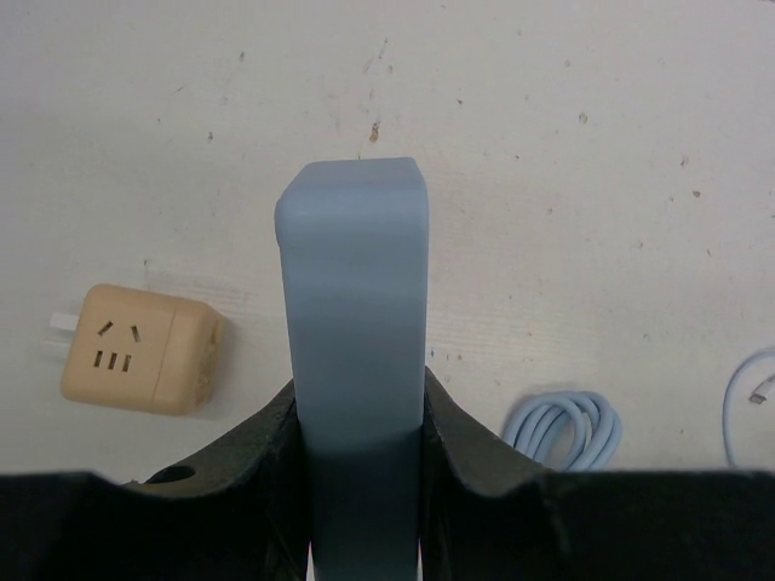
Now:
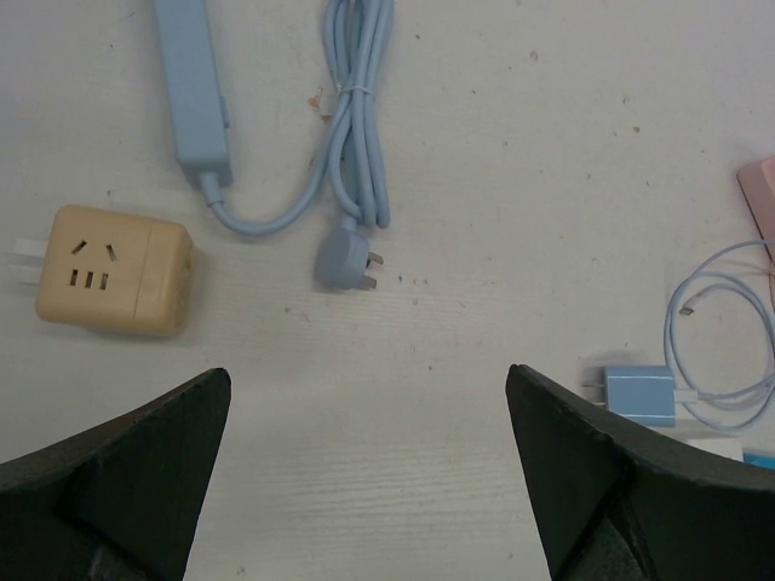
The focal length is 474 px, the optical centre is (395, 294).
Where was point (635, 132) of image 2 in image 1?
[694, 197]
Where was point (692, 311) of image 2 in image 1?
[763, 399]
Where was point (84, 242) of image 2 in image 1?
[110, 323]
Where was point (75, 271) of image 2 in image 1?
[100, 352]
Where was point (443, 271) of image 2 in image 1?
[478, 347]
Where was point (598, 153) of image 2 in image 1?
[652, 219]
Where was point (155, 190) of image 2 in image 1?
[190, 259]
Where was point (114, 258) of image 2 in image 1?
[138, 339]
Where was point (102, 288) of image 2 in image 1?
[124, 370]
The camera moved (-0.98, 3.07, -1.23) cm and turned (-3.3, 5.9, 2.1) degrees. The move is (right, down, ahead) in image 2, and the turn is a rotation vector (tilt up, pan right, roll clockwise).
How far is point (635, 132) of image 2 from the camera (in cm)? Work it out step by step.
Same point in image 1: (694, 197)
Lens distortion: small
Corrected for the turn = (694, 197) rotated by (3.3, -5.9, -2.1) degrees = (629, 165)
Shift in y = 165 - 132 = 33 px
Pixels from centre = 165 - 294 = -129 px
Depth = (focal length · move down - pixels from centre · move ahead) / shift = (474 · 3.07 - (-129) · (-1.23)) / 33 = (1455.18 - 158.67) / 33 = 1296.51 / 33 = 39.3 cm
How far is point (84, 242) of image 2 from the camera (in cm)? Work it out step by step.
Same point in image 1: (110, 323)
Lens distortion: small
Corrected for the turn = (110, 323) rotated by (3.3, -5.9, -2.1) degrees = (41, 309)
Shift in y = 309 - 242 = 67 px
Pixels from centre = 309 - 294 = 15 px
Depth = (focal length · move down - pixels from centre · move ahead) / shift = (474 · 3.07 - 15 · (-1.23)) / 67 = (1455.18 - (-18.45)) / 67 = 1473.63 / 67 = 22.0 cm
